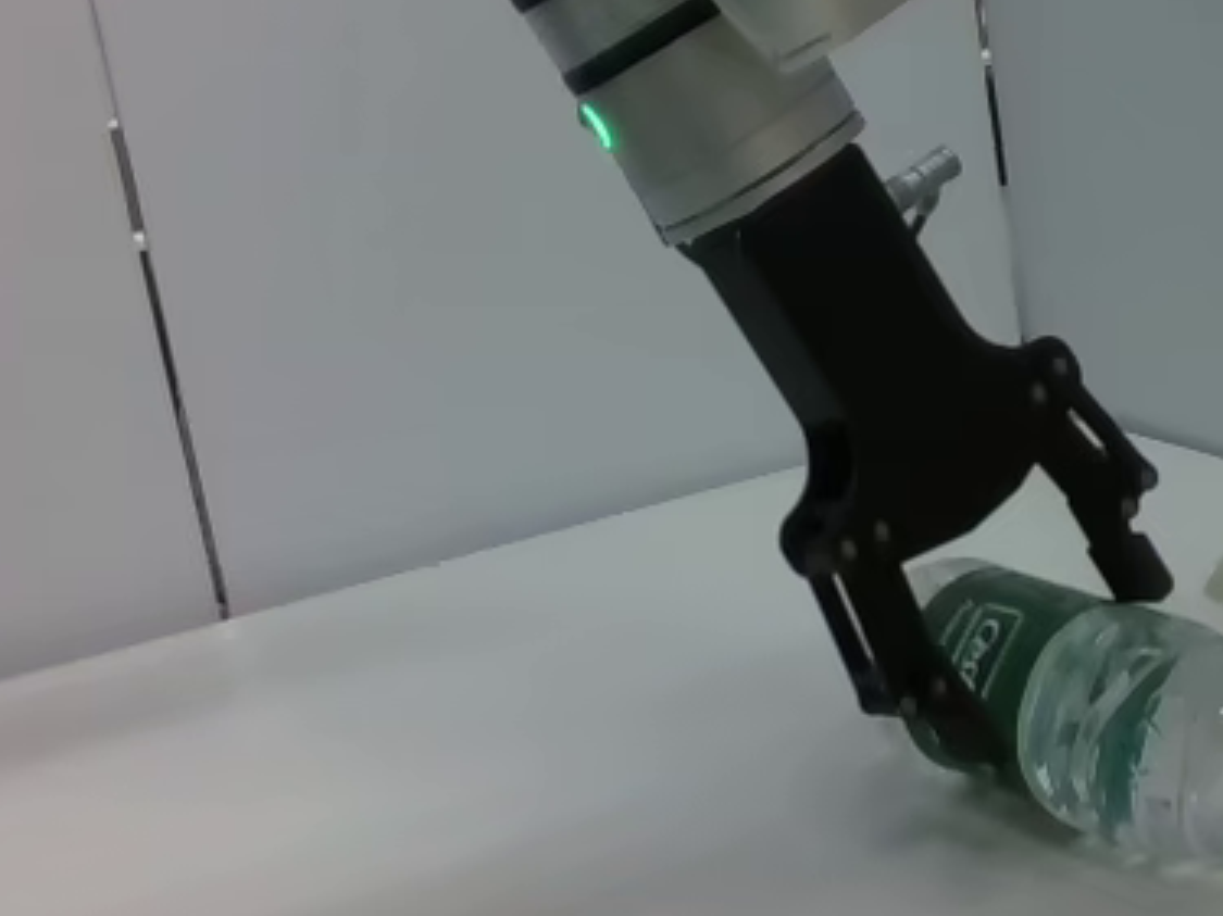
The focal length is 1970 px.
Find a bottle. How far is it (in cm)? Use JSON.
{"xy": [1156, 741], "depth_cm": 48.2}
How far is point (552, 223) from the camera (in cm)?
90.1
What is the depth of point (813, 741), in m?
0.621
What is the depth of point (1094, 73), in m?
0.897
